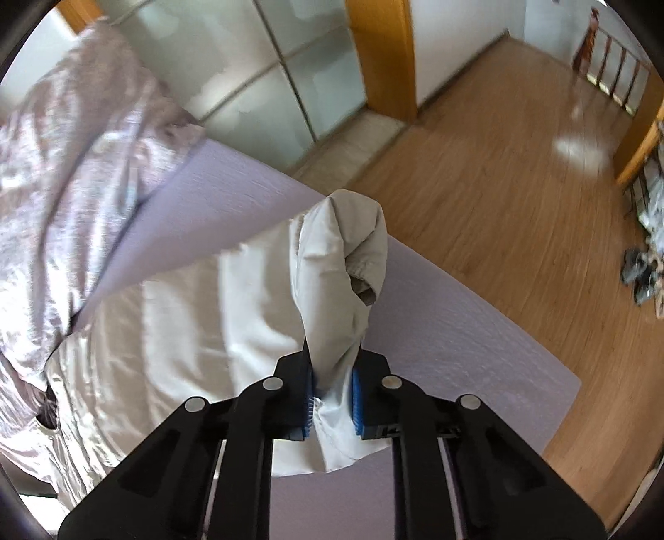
Estimate depth: the point at 379,418. Answer in meters. Digits only.
=> 0.067
How far does the wooden floor at 497,207 lie from the point of view of this shot? Answer in meters. Digits only.
=> 0.863
What's the camera's distance to the point at 168,240? Answer in meters. Digits only.
=> 0.228
What's the distance to the point at 460,166 from the camera position? Answer in meters. Digits only.
=> 0.960
